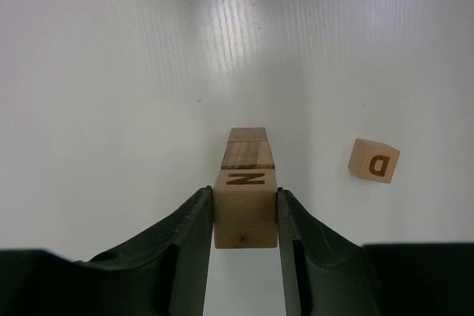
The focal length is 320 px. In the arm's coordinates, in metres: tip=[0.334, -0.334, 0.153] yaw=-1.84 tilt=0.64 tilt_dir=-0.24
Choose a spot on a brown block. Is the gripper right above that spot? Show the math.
Brown block: at (244, 193)
Where the gripper would land: (245, 197)
Offset right in the image ≈ 0.000 m
Offset up in the image ≈ 0.003 m
Image right, in the arm's axes = (cos(yaw), sin(yaw)) = (cos(-1.84), sin(-1.84)) = (-0.266, -0.964)
Image up, in the arm's axes = (-sin(yaw), cos(yaw)) = (0.964, -0.266)
Move = offset right × image right + offset up × image up = 0.000 × (-0.266, -0.964) + 0.003 × (0.964, -0.266) = (0.003, -0.001) m
Goal = tip + move = (0.334, -0.334) + (0.003, -0.001) = (0.337, -0.335) m
Length of the move = √(0.003² + (-0.001)²) = 0.003 m
Lined up (within 0.02 m)? 0.003 < 0.02, so yes
